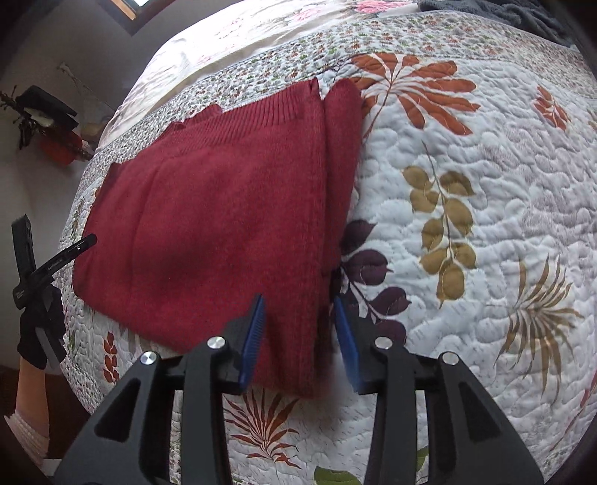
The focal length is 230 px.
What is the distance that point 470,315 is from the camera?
0.109 m

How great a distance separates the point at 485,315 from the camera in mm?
105

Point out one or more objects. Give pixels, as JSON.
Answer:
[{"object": "white ribbed cuff", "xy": [27, 434]}]

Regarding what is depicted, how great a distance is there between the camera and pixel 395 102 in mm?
158

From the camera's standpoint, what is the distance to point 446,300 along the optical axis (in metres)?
0.117

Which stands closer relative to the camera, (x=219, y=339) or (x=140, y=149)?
(x=219, y=339)

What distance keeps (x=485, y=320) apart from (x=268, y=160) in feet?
0.698

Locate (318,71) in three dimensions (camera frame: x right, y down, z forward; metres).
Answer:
(0.024, -0.229, 0.238)

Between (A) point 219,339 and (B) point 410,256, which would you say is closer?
(A) point 219,339

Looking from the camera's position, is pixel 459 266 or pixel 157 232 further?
pixel 157 232

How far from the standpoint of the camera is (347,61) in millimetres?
207

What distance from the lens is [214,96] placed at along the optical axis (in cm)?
33.3

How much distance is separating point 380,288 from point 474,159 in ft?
0.411

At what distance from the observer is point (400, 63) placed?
0.560 feet

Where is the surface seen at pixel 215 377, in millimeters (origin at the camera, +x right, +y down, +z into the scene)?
(-28, 44, 63)

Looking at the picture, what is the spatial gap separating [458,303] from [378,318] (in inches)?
2.11

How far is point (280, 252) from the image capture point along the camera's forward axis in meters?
0.153

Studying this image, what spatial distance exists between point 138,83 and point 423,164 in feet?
3.886
